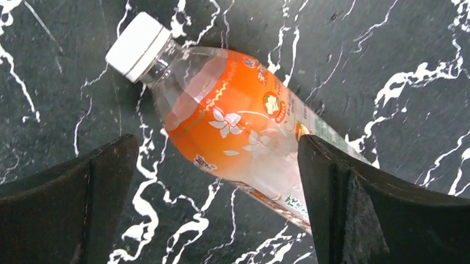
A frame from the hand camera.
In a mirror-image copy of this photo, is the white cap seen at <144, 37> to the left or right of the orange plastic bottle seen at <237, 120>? right
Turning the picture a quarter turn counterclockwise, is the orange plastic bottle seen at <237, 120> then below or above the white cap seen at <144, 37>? above
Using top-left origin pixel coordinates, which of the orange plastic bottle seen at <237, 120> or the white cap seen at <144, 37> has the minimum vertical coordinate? the white cap
